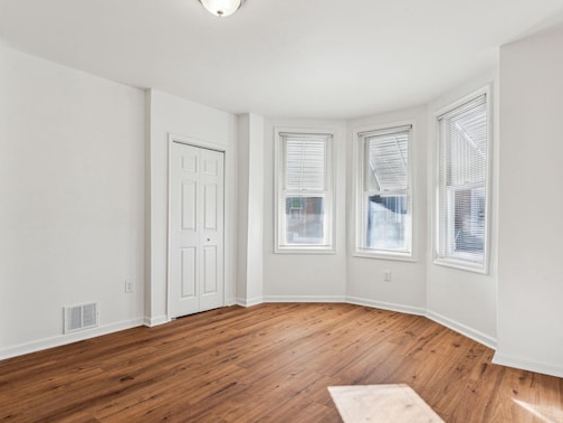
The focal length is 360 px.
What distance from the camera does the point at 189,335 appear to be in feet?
12.1

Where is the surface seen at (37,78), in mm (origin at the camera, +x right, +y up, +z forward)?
(-2132, 1157, 3297)

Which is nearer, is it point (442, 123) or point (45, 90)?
point (45, 90)

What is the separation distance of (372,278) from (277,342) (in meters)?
1.89

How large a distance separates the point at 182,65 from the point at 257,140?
5.64ft

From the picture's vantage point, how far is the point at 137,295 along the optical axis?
159 inches

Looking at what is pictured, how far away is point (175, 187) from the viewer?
4.30 meters

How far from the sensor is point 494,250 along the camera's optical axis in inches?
130

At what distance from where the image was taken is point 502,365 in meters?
2.80

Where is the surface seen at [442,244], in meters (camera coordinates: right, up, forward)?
(1.85, -0.38, 4.08)

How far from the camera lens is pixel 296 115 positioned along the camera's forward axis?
16.3 feet

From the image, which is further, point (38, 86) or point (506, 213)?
point (38, 86)

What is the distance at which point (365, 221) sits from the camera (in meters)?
4.95

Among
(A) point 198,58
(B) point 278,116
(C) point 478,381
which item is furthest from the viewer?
(B) point 278,116

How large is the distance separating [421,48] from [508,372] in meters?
2.64

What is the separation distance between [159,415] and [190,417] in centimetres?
19

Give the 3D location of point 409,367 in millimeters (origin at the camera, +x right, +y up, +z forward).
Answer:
(1017, -1237, 2820)

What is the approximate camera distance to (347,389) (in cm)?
247

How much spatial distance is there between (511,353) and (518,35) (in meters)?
2.46

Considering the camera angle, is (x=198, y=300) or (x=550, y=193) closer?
(x=550, y=193)

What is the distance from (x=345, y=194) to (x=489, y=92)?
2.17 meters

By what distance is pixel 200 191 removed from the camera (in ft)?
15.0

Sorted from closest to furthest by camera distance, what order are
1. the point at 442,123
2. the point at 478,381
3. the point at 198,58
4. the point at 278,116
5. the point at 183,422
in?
the point at 183,422 → the point at 478,381 → the point at 198,58 → the point at 442,123 → the point at 278,116
